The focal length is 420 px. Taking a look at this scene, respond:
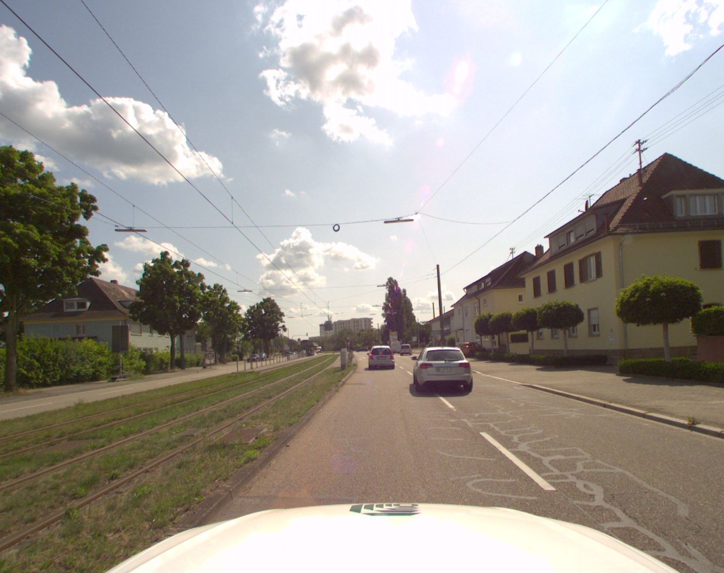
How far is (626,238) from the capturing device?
69.9 ft

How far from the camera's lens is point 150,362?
3901cm

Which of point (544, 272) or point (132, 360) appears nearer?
point (544, 272)

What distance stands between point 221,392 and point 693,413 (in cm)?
1449

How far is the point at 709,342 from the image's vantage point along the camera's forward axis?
15.2m

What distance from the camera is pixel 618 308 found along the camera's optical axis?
49.2 ft

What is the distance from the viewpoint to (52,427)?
32.5ft

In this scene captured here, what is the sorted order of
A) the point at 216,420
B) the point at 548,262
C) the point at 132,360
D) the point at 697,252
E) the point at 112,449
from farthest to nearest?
the point at 132,360, the point at 548,262, the point at 697,252, the point at 216,420, the point at 112,449

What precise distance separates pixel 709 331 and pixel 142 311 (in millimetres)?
46097

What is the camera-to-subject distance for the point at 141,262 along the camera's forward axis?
139 feet

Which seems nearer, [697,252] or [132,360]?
[697,252]

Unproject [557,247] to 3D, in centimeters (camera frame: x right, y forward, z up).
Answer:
(1400, 3009, 267)

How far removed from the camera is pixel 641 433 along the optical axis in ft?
21.0

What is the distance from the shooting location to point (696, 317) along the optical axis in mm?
15758

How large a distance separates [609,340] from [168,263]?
1620 inches

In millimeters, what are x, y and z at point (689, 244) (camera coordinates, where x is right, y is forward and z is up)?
(17075, 21623, 2072)

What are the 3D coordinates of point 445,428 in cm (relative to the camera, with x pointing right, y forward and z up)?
(152, 733, -257)

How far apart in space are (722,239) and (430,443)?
2381cm

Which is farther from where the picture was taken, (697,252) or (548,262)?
(548,262)

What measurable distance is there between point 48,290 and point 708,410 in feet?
90.1

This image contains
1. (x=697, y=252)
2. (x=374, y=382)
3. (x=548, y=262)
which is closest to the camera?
(x=374, y=382)

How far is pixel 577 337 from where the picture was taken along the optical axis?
25315 mm

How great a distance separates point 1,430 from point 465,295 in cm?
5214
